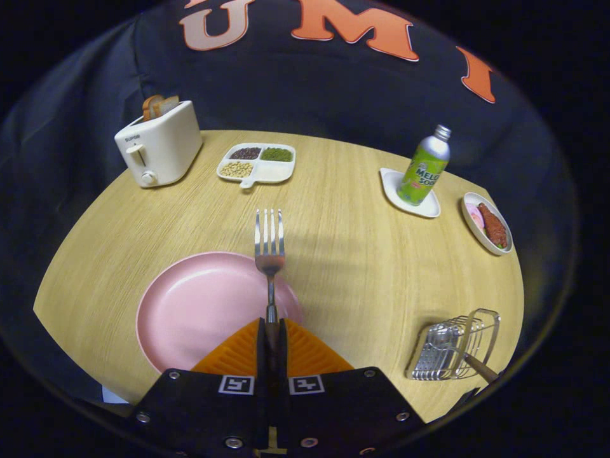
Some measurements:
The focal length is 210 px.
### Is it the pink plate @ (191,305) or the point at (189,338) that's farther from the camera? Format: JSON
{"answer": "pink plate @ (191,305)"}

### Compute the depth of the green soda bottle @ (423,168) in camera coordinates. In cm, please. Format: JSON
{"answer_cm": 32.3}

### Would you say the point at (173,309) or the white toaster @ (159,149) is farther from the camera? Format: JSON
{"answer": "white toaster @ (159,149)"}

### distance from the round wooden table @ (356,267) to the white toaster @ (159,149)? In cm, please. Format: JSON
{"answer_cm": 42.4}

